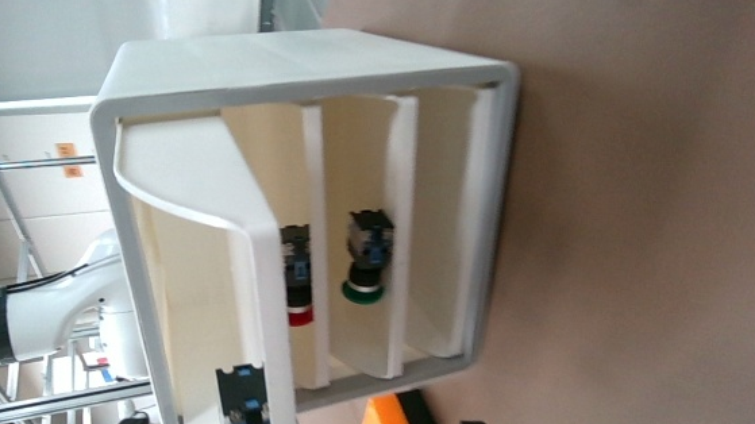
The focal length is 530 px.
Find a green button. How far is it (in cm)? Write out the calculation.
Position in the image: (366, 261)
Opposite edges: (362, 305), (374, 211)
Size in pixels = √((374 − 362)² + (305 − 211)²) = 95 px
True size ≈ 8.2 cm
Distance from the camera = focal length × true size ÷ size in pixels = 530 × 8.2 ÷ 95 = 45.7 cm
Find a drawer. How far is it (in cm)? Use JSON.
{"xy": [266, 273], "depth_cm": 20.3}
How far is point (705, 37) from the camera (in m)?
0.254
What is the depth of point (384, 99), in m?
0.365
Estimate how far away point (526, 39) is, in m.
0.375
